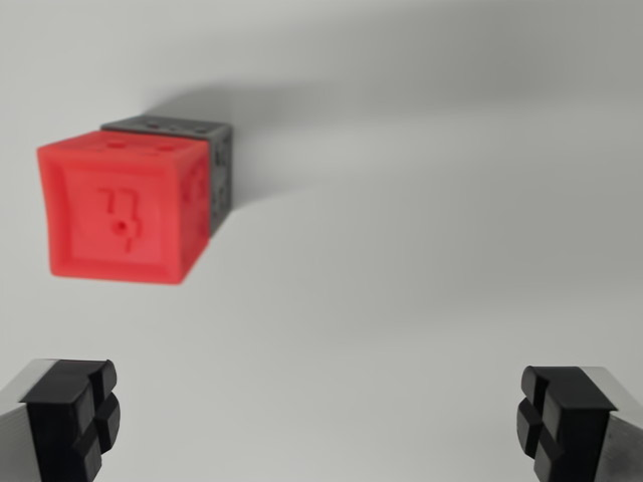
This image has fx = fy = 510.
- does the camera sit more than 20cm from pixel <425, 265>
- Yes
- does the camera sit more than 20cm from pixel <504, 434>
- Yes
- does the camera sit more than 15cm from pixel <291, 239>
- Yes
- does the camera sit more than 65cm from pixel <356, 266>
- No
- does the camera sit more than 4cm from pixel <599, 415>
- Yes
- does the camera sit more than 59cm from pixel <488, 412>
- No
